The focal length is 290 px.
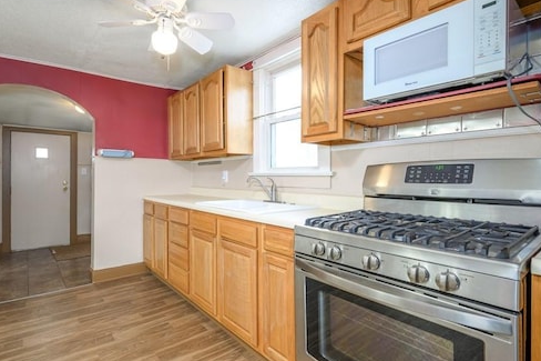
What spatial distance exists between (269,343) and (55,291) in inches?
93.0

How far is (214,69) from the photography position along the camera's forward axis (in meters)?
3.07

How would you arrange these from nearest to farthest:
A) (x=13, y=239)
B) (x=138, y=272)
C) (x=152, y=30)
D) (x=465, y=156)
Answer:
(x=465, y=156) < (x=152, y=30) < (x=138, y=272) < (x=13, y=239)

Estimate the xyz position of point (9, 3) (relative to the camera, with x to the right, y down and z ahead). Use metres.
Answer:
(-1.72, -1.16, 1.71)

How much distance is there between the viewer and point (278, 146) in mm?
2717

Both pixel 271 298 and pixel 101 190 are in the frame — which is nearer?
pixel 271 298

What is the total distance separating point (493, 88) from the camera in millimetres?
1187

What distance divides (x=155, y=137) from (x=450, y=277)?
10.8ft

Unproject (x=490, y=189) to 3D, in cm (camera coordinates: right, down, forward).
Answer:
(95, 3, 137)

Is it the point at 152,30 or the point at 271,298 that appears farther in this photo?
the point at 152,30

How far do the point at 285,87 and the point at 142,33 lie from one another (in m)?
1.28

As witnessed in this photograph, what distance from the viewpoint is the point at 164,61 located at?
276 cm

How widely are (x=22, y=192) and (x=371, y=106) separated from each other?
507 centimetres

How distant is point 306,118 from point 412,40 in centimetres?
70

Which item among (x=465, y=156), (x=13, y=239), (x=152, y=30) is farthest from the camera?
(x=13, y=239)

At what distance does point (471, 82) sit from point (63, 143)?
531 cm

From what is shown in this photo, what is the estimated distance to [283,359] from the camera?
1641 mm

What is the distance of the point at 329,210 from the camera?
2036 millimetres

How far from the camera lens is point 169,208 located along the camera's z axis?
2767 mm

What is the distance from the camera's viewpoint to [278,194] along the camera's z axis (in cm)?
254

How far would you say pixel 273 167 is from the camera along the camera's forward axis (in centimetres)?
275

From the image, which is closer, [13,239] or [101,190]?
[101,190]

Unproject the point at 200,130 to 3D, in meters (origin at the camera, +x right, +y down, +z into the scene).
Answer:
(-0.74, -0.52, 2.94)
